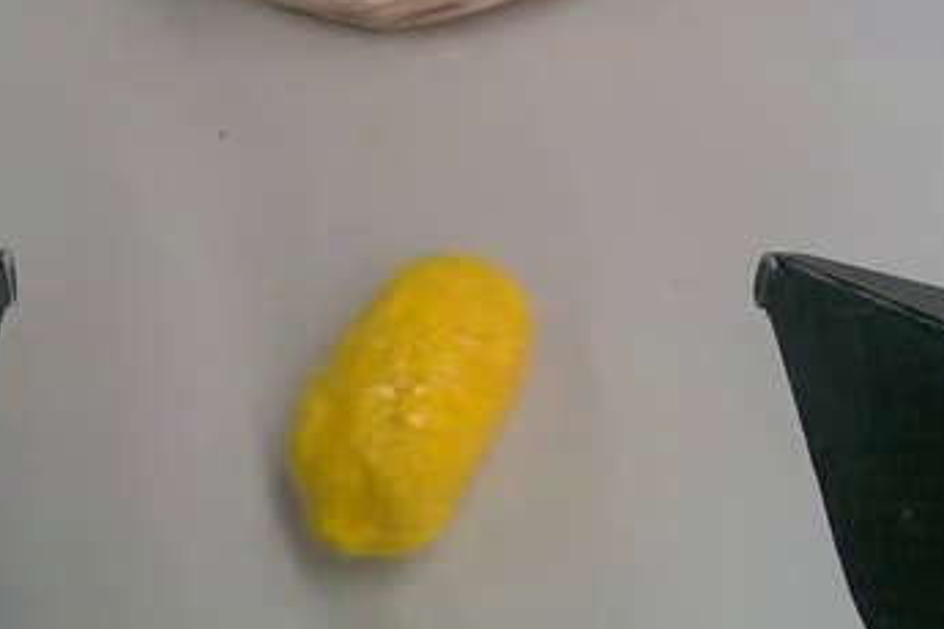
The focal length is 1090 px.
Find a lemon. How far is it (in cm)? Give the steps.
Pixel: (411, 400)
Edges: (326, 545), (485, 261)
Span in the image = sqrt((485 - 326)^2 + (545 - 261)^2) = 325 px
Physical span ≈ 7.5 cm
Depth = focal length * physical span / span in the image = 1090 * 7.5 / 325 = 25.2 cm
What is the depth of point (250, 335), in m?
0.29
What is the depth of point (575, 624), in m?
0.24
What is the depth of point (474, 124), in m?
0.33
